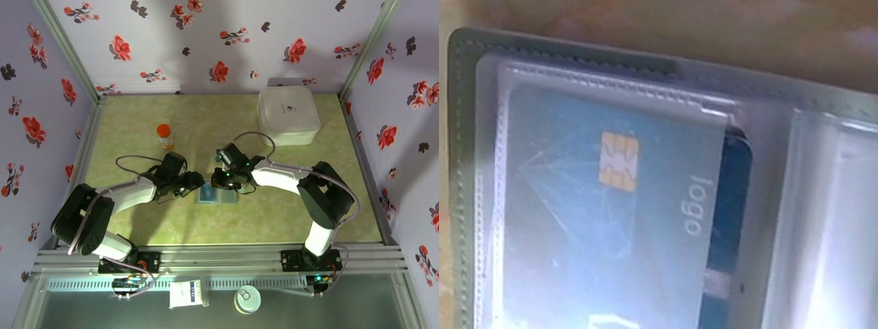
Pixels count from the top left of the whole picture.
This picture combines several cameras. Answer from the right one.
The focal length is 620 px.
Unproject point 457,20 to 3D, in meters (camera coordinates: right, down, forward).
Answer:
(-0.050, -0.036, 0.152)

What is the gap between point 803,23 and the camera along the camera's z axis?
0.363ft

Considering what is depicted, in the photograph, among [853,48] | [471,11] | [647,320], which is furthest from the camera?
[471,11]

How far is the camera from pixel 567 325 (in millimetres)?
139

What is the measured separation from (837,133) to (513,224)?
0.243ft

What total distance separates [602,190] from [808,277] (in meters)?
0.04

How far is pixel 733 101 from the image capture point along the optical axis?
0.354 ft

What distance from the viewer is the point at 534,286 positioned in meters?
0.14

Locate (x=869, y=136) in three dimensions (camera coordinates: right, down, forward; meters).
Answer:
(0.035, -0.005, 0.104)

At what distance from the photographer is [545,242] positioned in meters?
0.14

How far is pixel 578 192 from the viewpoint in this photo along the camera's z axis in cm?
12.8

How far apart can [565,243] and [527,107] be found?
0.03 metres

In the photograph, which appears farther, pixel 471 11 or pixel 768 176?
pixel 471 11

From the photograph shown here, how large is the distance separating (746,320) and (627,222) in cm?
2.9

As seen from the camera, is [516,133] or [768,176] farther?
[516,133]

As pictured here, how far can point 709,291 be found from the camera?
0.12 meters

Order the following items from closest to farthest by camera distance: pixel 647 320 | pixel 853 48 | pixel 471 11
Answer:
pixel 853 48 → pixel 647 320 → pixel 471 11

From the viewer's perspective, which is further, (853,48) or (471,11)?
(471,11)

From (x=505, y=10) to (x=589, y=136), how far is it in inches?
1.71

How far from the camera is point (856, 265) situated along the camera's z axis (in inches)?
4.30

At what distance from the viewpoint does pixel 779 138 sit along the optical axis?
4.24 inches

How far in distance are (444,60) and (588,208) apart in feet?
0.20

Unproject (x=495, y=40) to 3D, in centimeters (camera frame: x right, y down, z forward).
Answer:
(-3.9, -2.9, 14.4)
